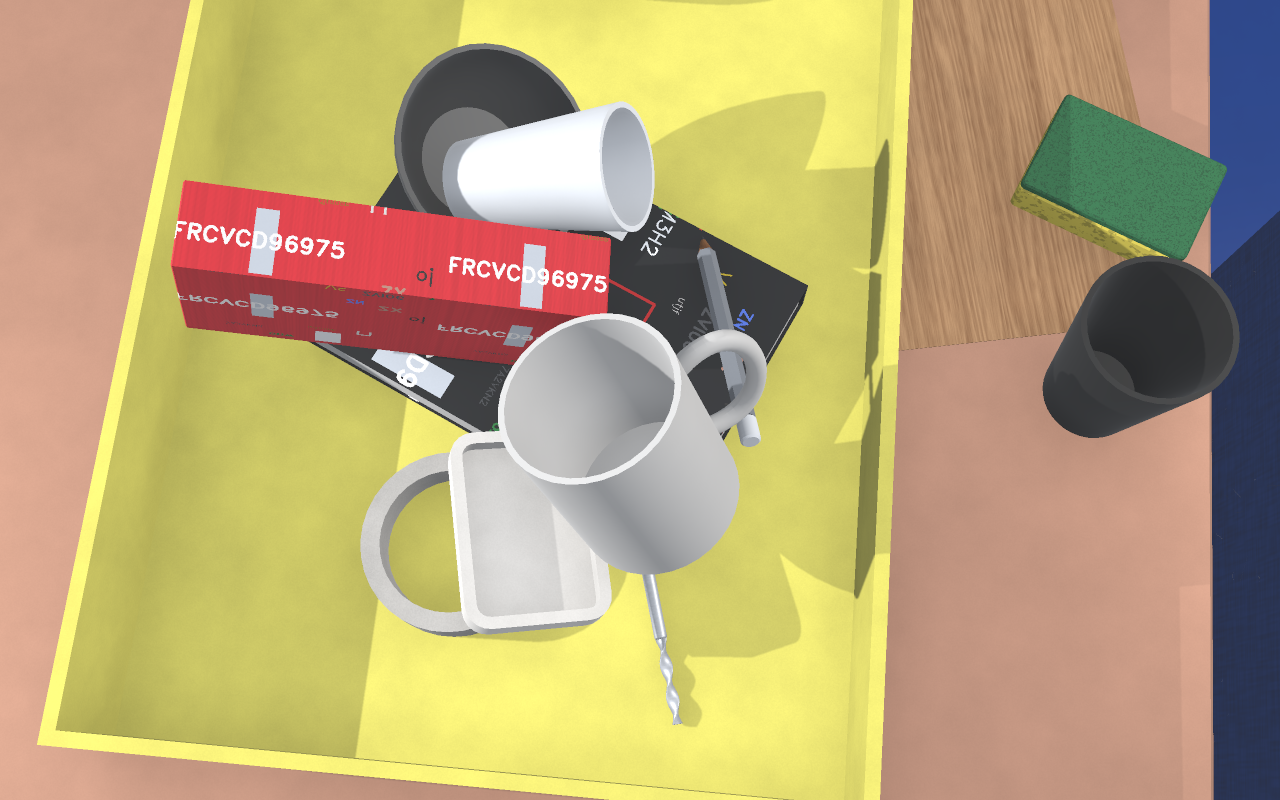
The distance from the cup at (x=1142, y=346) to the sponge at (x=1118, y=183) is 9.7 cm.
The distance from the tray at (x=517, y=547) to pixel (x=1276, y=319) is 94.4 cm.
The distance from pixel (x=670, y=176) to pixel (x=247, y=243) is 27.3 cm.
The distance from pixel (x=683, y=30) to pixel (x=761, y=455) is 26.9 cm.
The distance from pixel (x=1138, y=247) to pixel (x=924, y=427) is 15.8 cm.
